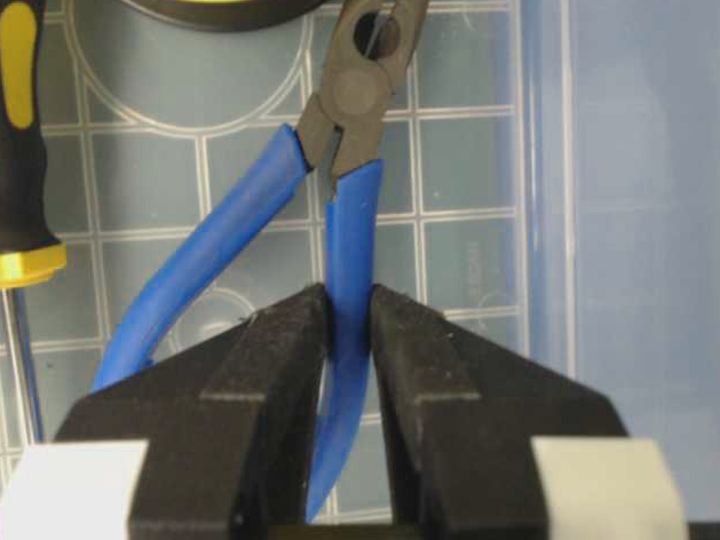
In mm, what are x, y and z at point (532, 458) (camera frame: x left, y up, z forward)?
(-18, -20, 78)

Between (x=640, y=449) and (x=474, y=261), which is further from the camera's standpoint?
(x=474, y=261)

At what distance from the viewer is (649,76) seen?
0.614ft

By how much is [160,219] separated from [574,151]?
0.340ft

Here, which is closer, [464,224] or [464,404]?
[464,404]

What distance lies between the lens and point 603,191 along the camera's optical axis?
19.1 cm

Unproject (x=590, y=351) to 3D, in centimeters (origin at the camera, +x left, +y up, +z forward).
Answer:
(-6.1, -2.2, 19.8)

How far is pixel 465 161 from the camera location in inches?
7.26

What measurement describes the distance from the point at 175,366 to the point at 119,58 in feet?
0.338

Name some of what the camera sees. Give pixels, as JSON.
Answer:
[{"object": "nipper", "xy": [350, 213]}]

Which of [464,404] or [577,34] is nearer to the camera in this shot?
[464,404]

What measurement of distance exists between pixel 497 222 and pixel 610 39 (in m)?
0.052

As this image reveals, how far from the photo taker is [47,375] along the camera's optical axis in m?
0.186

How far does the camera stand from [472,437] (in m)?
0.081

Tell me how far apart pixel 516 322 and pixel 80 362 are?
0.112m

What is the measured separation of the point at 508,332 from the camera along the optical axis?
0.194 m

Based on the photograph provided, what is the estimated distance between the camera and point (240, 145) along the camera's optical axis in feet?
0.592

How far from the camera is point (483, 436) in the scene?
81 millimetres
